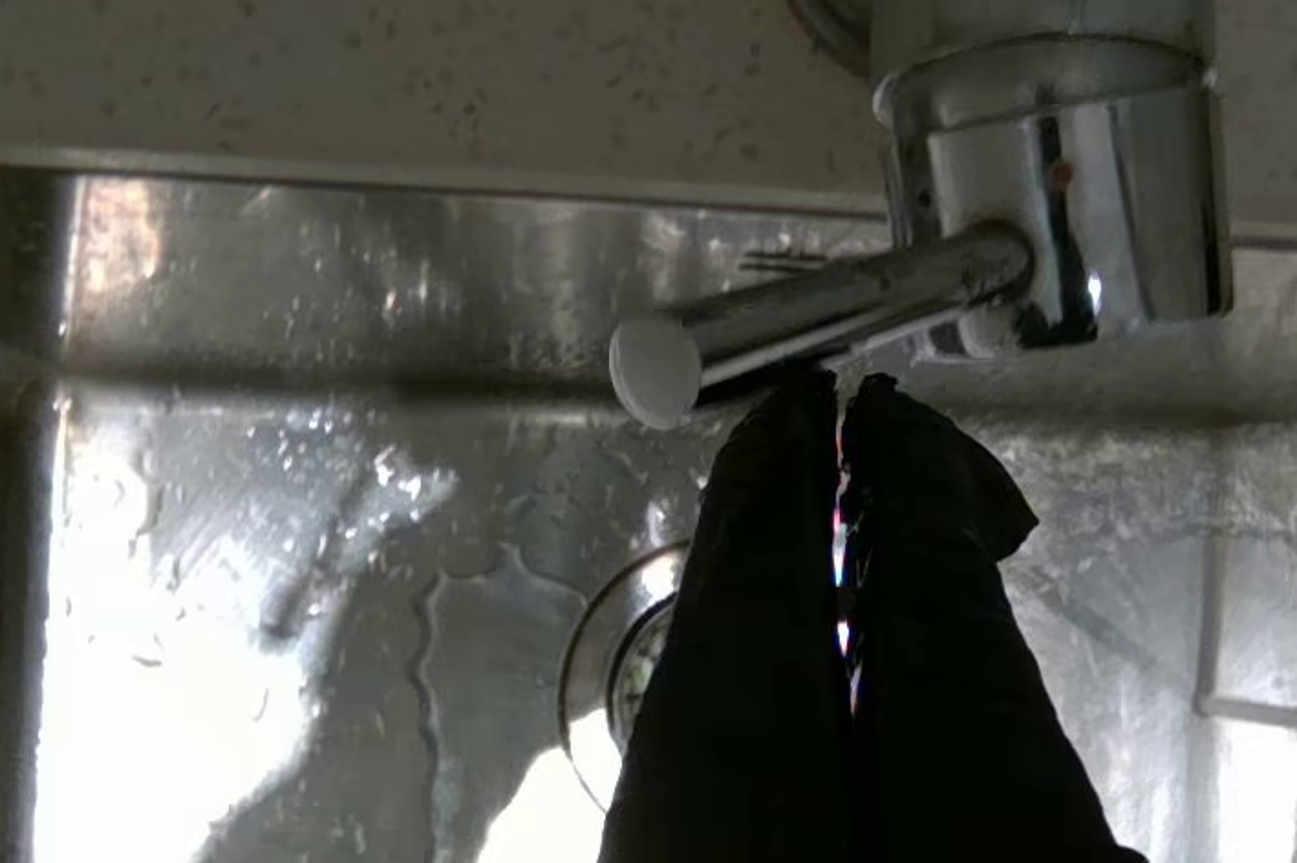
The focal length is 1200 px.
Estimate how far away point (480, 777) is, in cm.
42.8
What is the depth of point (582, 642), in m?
0.431
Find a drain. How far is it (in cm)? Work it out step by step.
Pixel: (617, 639)
Endpoints: (575, 769), (644, 559)
Size in the image = sqrt((644 - 575)^2 + (769 - 559)^2) = 221 px
True size: about 8.0 cm
Depth = focal length * true size / size in the image = 1200 * 8.0 / 221 = 43.4 cm
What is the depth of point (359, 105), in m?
0.217
